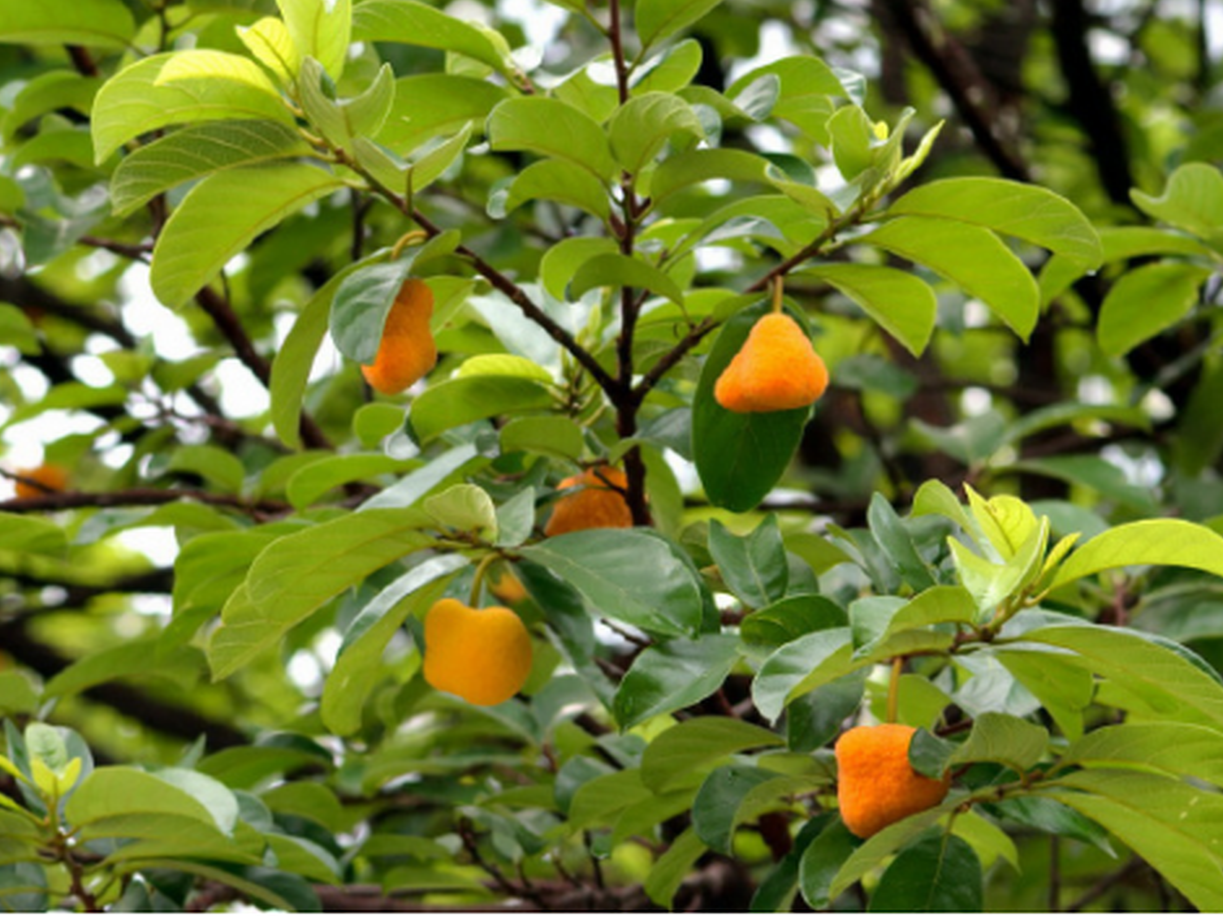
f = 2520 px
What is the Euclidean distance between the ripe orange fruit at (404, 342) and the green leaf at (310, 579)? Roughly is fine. My estimate is 0.10 meters.
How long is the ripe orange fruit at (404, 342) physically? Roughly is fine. It comes to about 0.05 meters.
